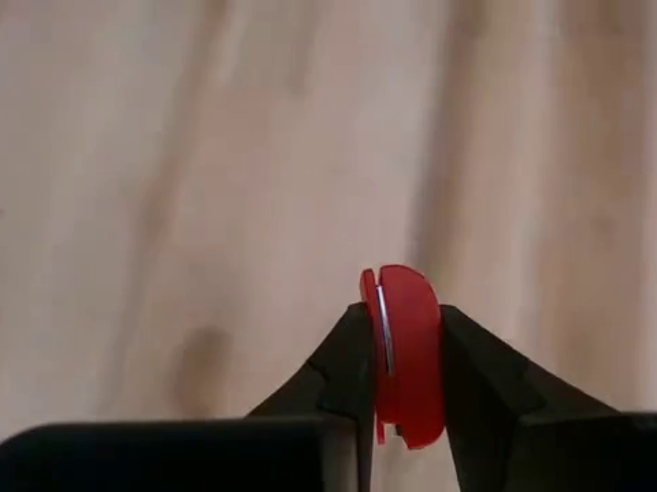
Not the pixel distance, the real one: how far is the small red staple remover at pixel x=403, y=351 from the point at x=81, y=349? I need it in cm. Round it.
My estimate is 12 cm.
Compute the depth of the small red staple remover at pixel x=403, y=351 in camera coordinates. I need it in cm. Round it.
10 cm, roughly.
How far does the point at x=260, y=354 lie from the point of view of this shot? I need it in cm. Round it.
About 15 cm from the camera.
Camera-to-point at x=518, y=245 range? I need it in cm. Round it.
The point at x=518, y=245 sits about 15 cm away.
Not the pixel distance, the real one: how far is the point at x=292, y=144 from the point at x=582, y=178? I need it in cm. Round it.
Looks like 11 cm.
